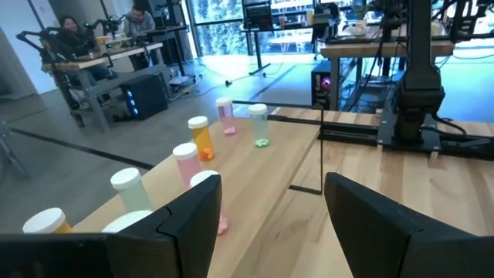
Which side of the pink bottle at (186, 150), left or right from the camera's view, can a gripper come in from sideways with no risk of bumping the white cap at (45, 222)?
Right.
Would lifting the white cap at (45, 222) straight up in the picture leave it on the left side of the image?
Yes.
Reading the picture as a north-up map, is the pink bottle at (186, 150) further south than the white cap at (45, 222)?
No.
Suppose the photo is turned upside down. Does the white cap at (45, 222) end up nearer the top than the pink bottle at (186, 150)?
Yes.
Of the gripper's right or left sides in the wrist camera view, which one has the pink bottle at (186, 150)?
Left.
